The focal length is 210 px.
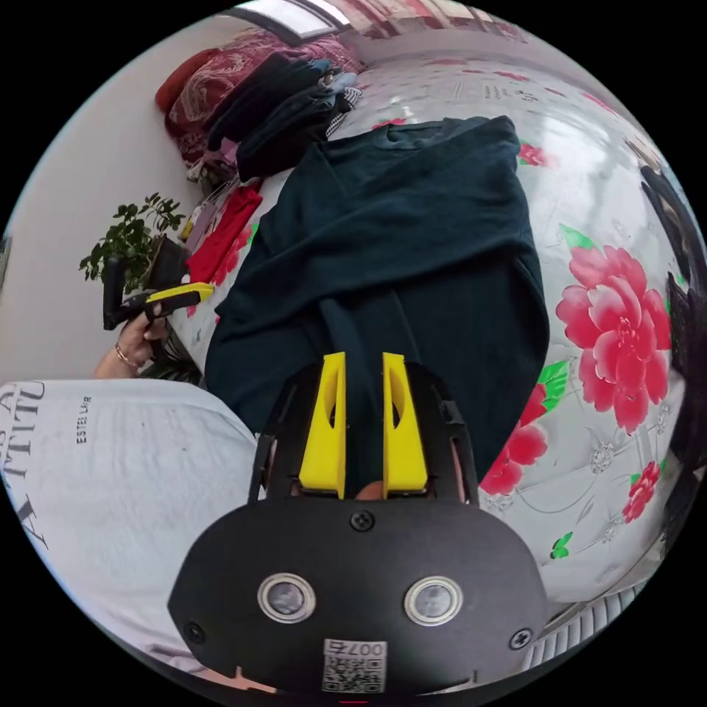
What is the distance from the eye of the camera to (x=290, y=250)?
0.325m

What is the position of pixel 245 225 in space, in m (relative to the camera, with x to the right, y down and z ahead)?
(-0.358, -0.445, 0.540)

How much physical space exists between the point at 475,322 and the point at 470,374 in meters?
0.061

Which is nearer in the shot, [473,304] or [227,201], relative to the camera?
[473,304]

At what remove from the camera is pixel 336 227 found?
0.990 ft

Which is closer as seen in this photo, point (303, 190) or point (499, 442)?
point (499, 442)

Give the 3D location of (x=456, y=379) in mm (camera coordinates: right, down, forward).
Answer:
(118, 22, 218)

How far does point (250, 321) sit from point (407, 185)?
402 mm

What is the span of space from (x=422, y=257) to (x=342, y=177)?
305 millimetres

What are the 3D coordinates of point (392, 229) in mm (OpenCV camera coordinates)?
(57, -197, 271)

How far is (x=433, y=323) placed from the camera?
0.779 feet

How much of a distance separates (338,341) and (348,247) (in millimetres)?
151

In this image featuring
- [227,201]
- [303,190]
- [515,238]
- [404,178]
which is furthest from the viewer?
[227,201]

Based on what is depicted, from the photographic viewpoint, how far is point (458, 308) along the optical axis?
0.224m

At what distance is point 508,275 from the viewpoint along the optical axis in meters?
0.194

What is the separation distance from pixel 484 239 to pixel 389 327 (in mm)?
175

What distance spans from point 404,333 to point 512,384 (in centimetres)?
14.2

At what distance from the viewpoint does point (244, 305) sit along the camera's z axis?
423 millimetres

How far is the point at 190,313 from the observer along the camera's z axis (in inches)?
26.11

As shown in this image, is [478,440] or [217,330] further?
[217,330]

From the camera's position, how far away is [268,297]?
37.9 cm

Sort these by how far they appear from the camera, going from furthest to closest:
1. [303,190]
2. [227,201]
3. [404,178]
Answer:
1. [227,201]
2. [303,190]
3. [404,178]

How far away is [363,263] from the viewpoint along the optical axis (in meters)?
0.282
